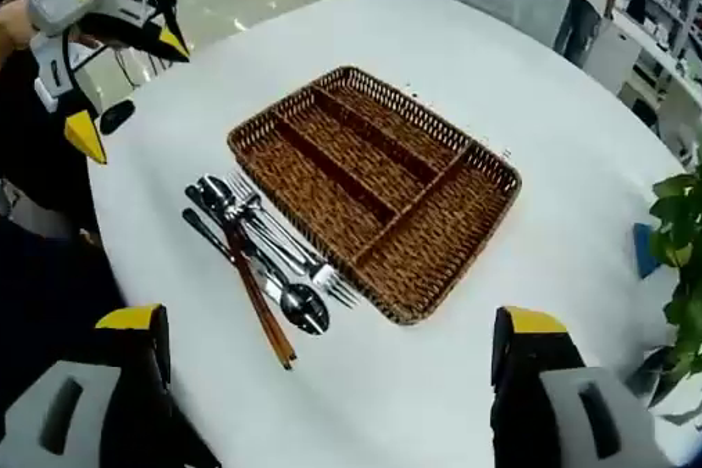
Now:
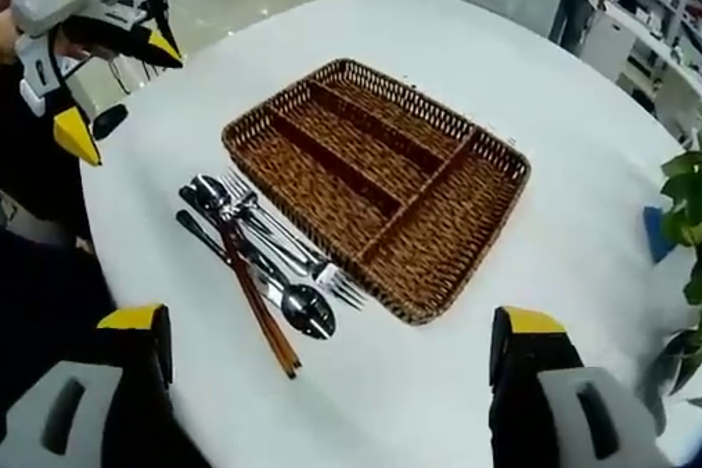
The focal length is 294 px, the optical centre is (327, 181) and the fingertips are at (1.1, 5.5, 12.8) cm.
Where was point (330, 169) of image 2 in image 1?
[330, 175]
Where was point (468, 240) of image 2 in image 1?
[458, 248]
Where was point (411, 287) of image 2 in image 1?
[401, 290]
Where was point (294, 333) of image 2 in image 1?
[290, 327]
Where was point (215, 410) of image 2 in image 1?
[215, 398]
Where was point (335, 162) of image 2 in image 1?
[335, 170]
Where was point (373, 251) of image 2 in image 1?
[366, 255]
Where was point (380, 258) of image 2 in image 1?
[373, 261]
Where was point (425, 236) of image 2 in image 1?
[417, 242]
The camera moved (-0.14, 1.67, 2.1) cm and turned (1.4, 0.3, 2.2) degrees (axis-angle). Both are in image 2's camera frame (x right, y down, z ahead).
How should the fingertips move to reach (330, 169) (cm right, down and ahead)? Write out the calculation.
Match in image 1: (330, 175)
Lens distortion: small
Corrected for the turn = (330, 175) rotated by (-1.4, -0.3, -2.2) degrees = (328, 182)
Parallax in y = 182 - 169 = 13 px
Pixels from centre = 182 - 181 = 1 px
Depth = (focal length * move down - pixels from centre * move ahead) / parallax = (294 * 1.67 - 1 * 2.1) / 13 = (490.98 - 2.1) / 13 = 488.88 / 13 = 37.6 cm
Right of the camera = (x - centre x) * depth / focal length = (330 - 327) * 37.6 / 294 = 0.4 cm
Down from the camera = (y - centre y) * depth / focal length = (169 - 181) * 37.6 / 294 = -1.5 cm
From the fingertips = (right, down, depth) - fingertips = (0.4, -1.5, 37.6) - (1.1, 5.5, 12.8) = (-0.7, -7.0, 24.8) cm
Between the fingers? no
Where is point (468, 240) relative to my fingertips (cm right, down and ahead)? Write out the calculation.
Match in image 1: (458, 248)
Lens distortion: too large to triangulate
Depth by eye ≈ 31.0 cm
Right of the camera ≈ 16.5 cm
Down from the camera ≈ 6.9 cm
From the fingertips = (right, down, depth) - fingertips = (16.5, 6.9, 31.0) - (1.1, 5.5, 12.8) = (15.4, 1.4, 18.2) cm
Between the fingers? no
